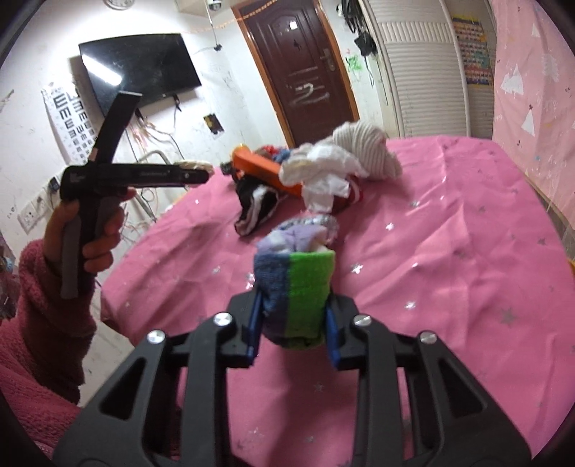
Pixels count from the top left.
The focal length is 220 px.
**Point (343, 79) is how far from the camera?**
192 cm

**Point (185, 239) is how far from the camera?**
28 cm

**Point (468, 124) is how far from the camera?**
137 cm

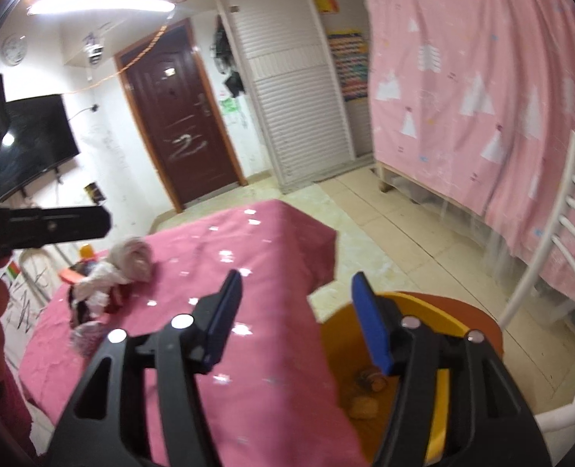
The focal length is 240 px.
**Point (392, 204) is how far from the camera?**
153 cm

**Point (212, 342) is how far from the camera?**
7 cm

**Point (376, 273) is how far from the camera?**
112 cm

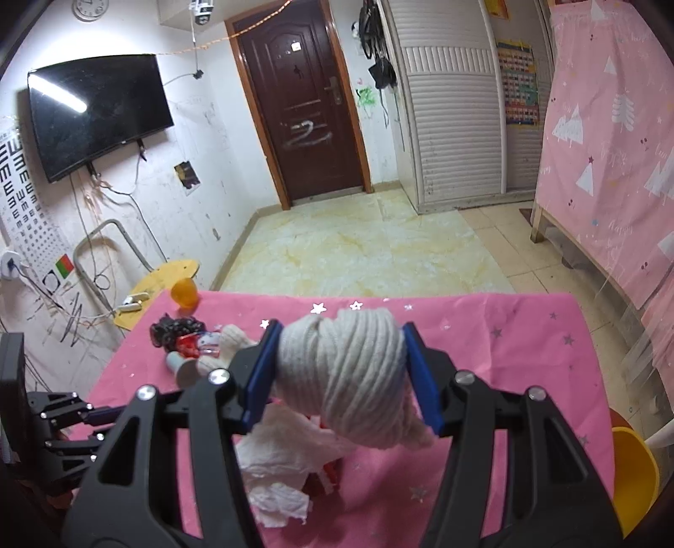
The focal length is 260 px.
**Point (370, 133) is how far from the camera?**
208 cm

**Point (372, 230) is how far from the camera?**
185 cm

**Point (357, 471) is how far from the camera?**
14 cm

